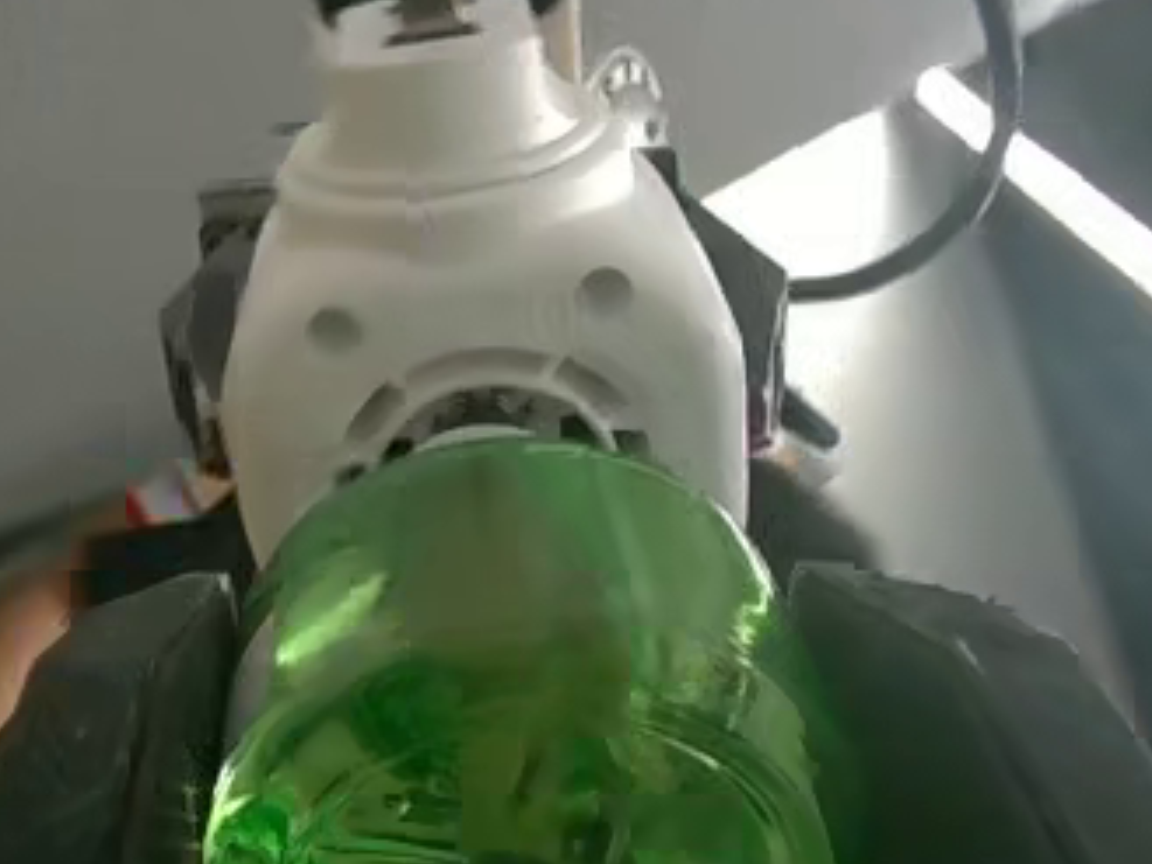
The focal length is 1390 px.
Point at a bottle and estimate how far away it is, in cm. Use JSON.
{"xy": [519, 862], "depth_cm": 8.5}
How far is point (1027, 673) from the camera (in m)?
0.078
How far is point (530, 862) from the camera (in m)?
0.085
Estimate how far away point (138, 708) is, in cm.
8.0
